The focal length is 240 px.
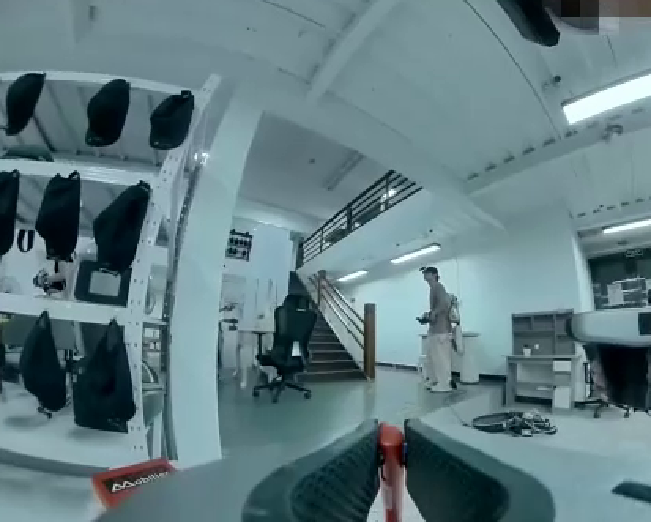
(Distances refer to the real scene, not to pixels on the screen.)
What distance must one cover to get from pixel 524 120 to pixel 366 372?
383.5 cm

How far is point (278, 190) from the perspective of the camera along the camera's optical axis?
7.504 meters

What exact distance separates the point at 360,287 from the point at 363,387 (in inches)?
125.64

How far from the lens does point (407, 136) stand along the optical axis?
2207 mm

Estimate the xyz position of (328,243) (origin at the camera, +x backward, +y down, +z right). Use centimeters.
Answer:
(-609.7, -43.8, 7.2)

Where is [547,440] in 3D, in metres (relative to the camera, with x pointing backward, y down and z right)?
(-1.098, 1.518, 1.857)

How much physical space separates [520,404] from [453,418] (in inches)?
52.94

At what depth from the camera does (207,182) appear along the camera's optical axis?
1.306 m

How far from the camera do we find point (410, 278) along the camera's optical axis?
14.851 feet

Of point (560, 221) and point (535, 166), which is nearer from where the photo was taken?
point (535, 166)

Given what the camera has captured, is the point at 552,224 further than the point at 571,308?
Yes

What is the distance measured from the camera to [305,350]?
254.2 cm

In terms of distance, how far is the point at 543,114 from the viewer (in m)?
1.462

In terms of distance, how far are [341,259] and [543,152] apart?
414.2 cm

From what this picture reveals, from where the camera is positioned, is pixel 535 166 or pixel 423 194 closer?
pixel 535 166

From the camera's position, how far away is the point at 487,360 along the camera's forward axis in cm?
280.8

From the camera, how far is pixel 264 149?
5904mm

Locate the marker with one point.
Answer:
(391, 483)
